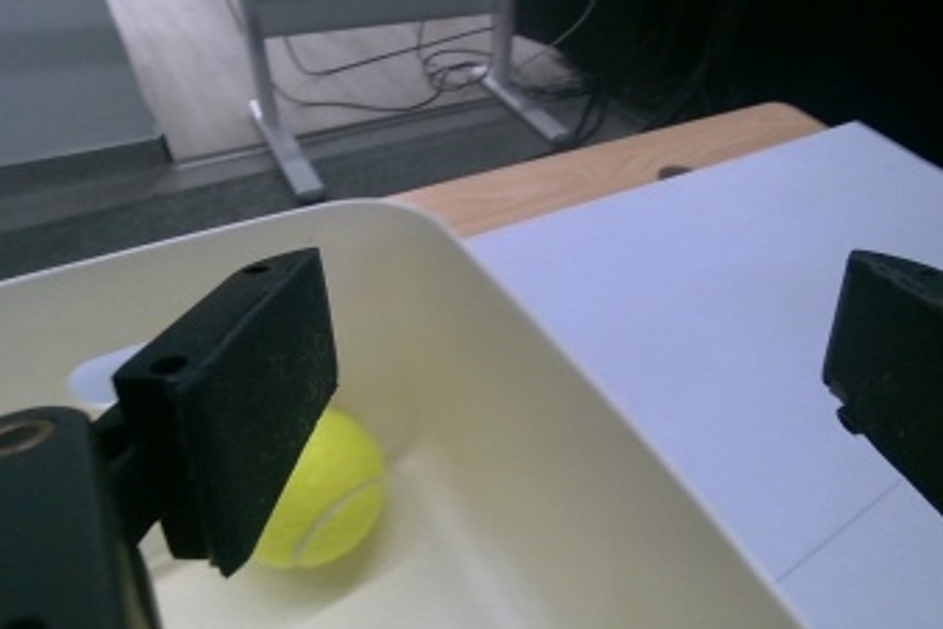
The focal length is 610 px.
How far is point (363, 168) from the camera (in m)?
1.71
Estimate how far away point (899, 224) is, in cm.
54.6
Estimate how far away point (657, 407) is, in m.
0.36
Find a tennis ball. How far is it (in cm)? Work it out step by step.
Position in the image: (332, 502)
Edge pixels: (300, 565), (366, 433)
Span in the image = √((366 - 300)² + (565 - 433)²) = 148 px
Physical span ≈ 5.9 cm
Distance = focal length × physical span / span in the image = 610 × 5.9 / 148 = 24.3 cm
